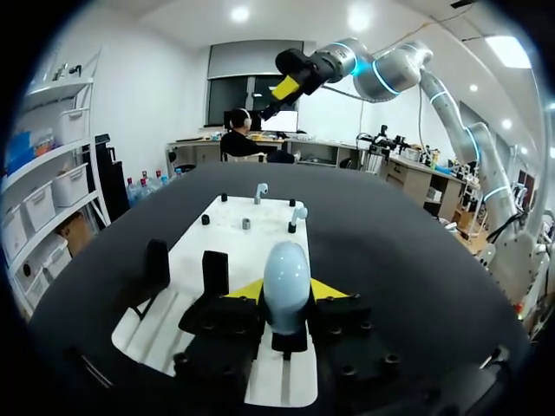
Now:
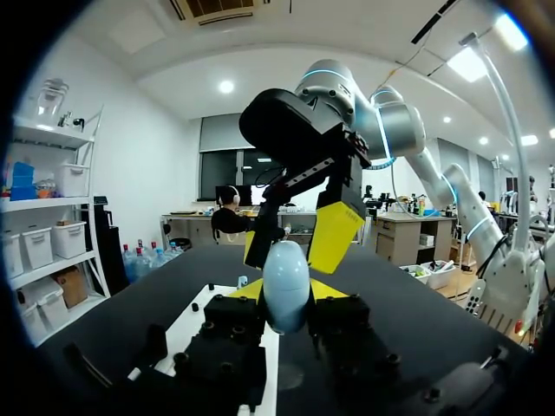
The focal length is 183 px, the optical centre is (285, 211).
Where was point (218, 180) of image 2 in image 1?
[227, 106]
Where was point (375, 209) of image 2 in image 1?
[389, 149]
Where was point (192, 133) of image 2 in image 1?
[200, 61]
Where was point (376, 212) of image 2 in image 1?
[389, 153]
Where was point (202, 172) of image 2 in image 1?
[210, 99]
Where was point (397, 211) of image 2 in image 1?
[409, 158]
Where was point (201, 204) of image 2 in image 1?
[208, 130]
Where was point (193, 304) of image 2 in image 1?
[203, 216]
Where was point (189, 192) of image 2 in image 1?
[196, 119]
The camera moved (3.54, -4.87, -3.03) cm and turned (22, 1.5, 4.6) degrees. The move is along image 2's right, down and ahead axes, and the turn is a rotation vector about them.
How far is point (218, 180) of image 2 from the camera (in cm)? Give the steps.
Match in image 1: (227, 106)
Lens distortion: too large to triangulate
Depth ≈ 312.6 cm
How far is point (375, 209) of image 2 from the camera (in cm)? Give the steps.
Match in image 1: (389, 149)
Lens distortion: too large to triangulate
Depth ≈ 184.4 cm
